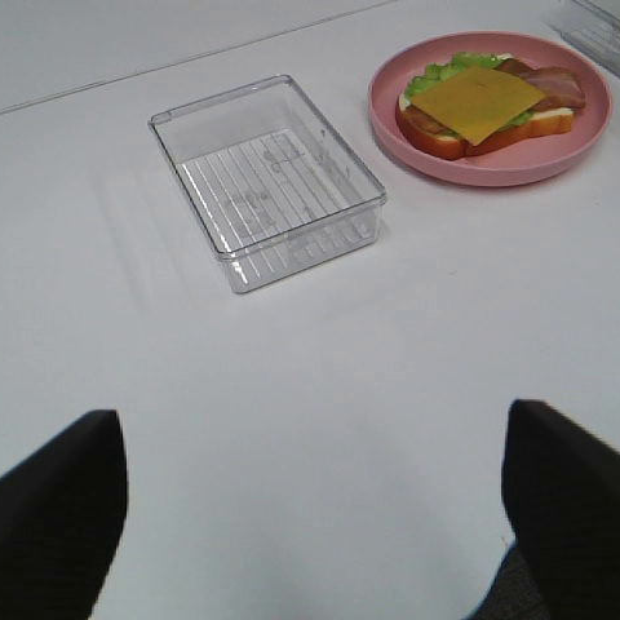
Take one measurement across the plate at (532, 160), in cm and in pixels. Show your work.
Real size ≈ 20.5 cm
Edges: (370, 109), (611, 109)
Size in the image = 611 − 370 = 241 px
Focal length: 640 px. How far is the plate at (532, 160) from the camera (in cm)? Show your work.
Depth = focal length × real size / size in the image = 640 × 20.5 / 241 = 54.4 cm
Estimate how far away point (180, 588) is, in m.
0.341
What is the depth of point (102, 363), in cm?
44.1
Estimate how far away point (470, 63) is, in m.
0.599
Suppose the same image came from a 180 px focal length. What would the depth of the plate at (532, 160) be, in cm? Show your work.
Depth = focal length × real size / size in the image = 180 × 20.5 / 241 = 15.3 cm
